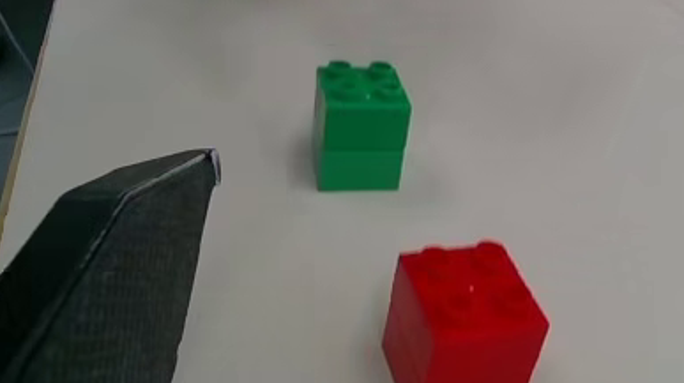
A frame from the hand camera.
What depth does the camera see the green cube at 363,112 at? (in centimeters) 23.3 centimeters
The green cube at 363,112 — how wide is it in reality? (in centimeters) 3.1 centimeters
